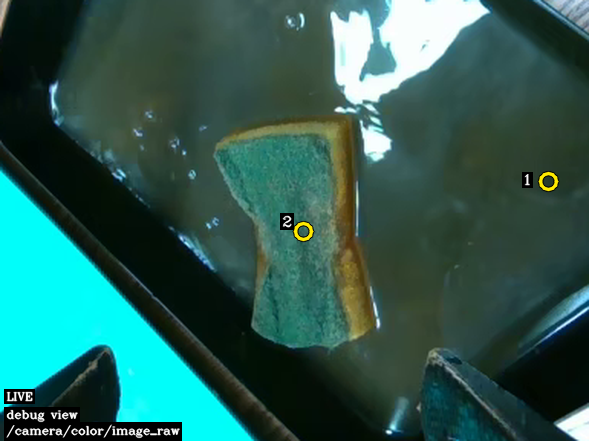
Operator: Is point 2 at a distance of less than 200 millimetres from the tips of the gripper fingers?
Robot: Yes
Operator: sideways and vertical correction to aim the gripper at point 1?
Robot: Shift 100 millimetres right and 1 millimetre up.
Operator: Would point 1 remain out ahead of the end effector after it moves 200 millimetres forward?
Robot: No
